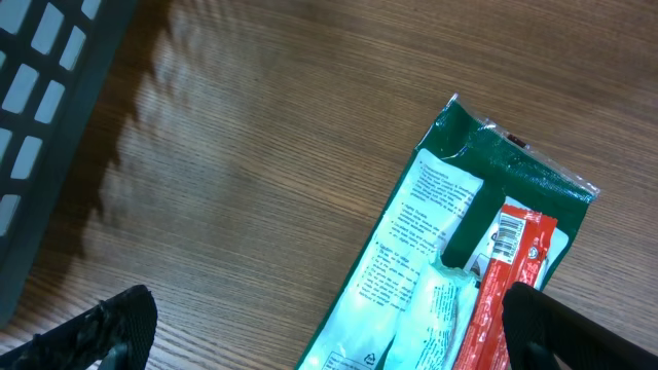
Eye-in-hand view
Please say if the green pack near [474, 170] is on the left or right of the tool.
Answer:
right
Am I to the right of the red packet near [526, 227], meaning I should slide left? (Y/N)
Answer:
N
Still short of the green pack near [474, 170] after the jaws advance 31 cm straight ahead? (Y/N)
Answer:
N
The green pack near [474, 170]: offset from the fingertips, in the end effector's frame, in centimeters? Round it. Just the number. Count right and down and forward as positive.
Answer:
(11, 3, 16)
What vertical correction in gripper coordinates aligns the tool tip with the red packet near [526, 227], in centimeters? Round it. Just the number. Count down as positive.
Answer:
6
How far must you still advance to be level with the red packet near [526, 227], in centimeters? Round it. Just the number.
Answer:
13
